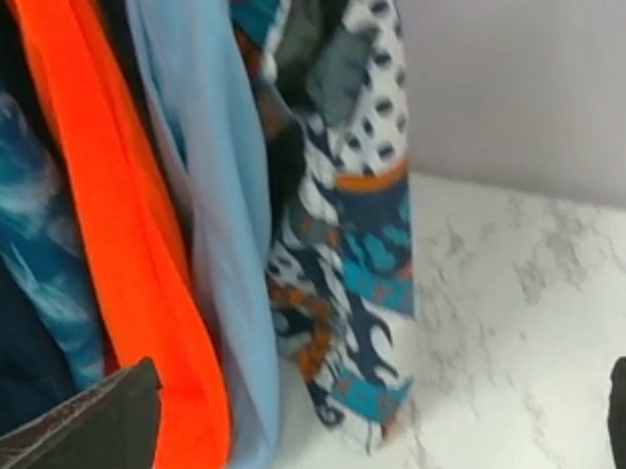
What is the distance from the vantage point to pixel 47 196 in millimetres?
473

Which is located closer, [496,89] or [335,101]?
[335,101]

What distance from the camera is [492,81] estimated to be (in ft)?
2.334

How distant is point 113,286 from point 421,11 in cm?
36.4

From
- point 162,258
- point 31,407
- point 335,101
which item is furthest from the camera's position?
point 31,407

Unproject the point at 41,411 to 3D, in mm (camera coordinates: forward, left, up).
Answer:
(612, 204, -135)

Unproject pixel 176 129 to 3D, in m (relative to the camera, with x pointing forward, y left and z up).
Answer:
(0.450, 0.075, 0.058)

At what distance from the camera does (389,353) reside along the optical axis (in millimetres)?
563

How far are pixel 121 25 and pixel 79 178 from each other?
88mm

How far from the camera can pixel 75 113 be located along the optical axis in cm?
41.0

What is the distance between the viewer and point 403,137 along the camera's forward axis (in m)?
0.443

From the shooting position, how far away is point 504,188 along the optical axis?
2.599ft

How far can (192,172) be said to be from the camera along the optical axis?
1.512 ft

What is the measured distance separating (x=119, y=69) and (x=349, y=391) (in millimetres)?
299

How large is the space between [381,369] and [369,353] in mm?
15

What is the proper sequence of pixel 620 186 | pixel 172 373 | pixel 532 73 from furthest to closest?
pixel 620 186
pixel 532 73
pixel 172 373

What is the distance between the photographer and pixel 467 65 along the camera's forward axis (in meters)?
0.710

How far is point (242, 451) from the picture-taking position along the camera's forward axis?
0.594 meters

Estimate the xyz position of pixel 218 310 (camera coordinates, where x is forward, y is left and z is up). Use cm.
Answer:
(52.5, 6.1, -5.1)

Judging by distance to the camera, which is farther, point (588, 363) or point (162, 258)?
point (588, 363)

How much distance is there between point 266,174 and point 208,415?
18.6 centimetres

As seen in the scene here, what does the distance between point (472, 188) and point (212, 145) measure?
42.4 cm
